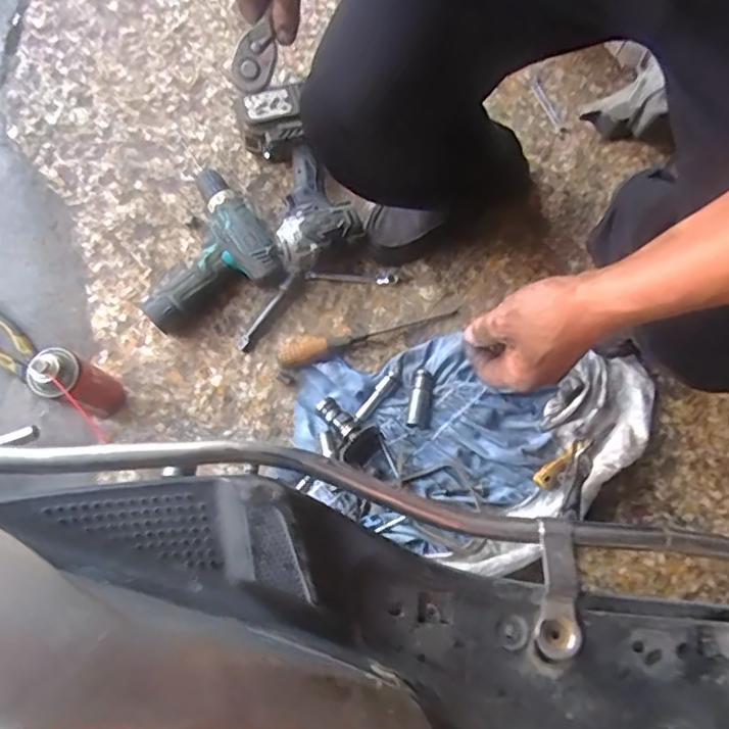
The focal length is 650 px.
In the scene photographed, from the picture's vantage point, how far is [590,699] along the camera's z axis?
1.554 ft

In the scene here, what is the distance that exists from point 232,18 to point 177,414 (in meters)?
0.609

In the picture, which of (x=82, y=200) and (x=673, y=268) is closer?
(x=673, y=268)

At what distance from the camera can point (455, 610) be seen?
0.480 m

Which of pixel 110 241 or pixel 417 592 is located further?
pixel 110 241

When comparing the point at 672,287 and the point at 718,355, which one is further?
the point at 718,355

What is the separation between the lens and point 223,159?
0.957 metres

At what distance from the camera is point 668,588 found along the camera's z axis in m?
0.803

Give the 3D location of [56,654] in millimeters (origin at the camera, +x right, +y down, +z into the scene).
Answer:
(-127, 120, 270)

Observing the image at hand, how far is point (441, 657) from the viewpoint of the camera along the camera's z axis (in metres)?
0.464

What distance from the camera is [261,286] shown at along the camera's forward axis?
0.887 m

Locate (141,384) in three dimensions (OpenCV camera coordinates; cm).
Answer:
(-30.1, 2.7, 88.5)

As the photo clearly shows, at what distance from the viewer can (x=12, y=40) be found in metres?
1.010

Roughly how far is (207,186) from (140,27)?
30.9 centimetres

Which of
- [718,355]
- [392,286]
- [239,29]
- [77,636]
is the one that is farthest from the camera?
[239,29]

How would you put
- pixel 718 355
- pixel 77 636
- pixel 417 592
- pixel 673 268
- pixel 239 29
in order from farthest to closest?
pixel 239 29 > pixel 718 355 > pixel 417 592 > pixel 673 268 > pixel 77 636

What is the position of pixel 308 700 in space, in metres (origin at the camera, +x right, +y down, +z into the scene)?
(-0.029, 0.176, 0.343)

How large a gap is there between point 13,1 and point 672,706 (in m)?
1.255

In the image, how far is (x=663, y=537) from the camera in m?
0.517

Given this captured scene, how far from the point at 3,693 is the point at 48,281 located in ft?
2.531

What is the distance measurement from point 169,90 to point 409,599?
844 mm

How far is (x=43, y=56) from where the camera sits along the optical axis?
997 mm

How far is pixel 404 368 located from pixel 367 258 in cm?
16.6
